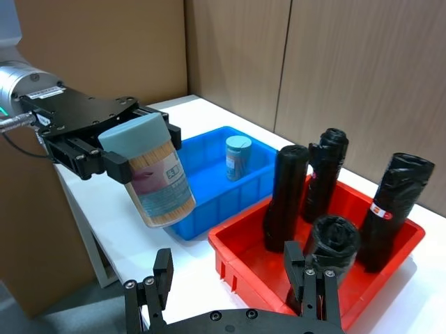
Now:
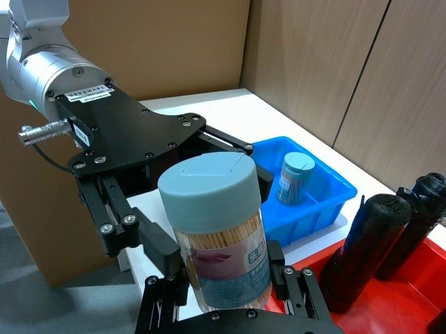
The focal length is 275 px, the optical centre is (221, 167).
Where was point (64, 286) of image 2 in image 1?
[44, 314]
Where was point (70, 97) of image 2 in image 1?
[31, 96]
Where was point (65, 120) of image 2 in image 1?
[29, 112]
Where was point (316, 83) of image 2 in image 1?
[250, 79]
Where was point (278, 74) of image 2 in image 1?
[219, 77]
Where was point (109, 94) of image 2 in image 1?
[61, 91]
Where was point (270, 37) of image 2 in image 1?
[207, 46]
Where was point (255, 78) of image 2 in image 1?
[200, 84]
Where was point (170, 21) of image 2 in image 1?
[113, 41]
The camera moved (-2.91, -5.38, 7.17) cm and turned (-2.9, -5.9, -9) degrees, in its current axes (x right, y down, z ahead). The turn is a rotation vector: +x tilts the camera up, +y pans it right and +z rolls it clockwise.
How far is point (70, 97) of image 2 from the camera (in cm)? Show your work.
Match in image 1: (31, 96)
Lens distortion: small
With the camera's turn undone = (31, 96) rotated by (2.9, 5.9, 9) degrees = (81, 60)
Disparity in y = 60 − 97 = -37 px
Pixels from centre = 60 − 167 = -107 px
Depth = (focal length × move down − pixels from centre × move ahead) / disparity = (275 × (-5.38) − (-107) × 7.17) / (-37) = (-1479.5 − (-767.19)) / (-37) = -712.31 / (-37) = 19.3 cm
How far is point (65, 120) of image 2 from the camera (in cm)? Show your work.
Match in image 1: (29, 112)
Lens distortion: small
With the camera's turn undone = (29, 112) rotated by (2.9, 5.9, 9) degrees = (77, 75)
Disparity in y = 75 − 120 = -45 px
Pixels from centre = 75 − 167 = -92 px
Depth = (focal length × move down − pixels from centre × move ahead) / disparity = (275 × (-5.38) − (-92) × 7.17) / (-45) = (-1479.5 − (-659.64)) / (-45) = -819.86 / (-45) = 18.2 cm
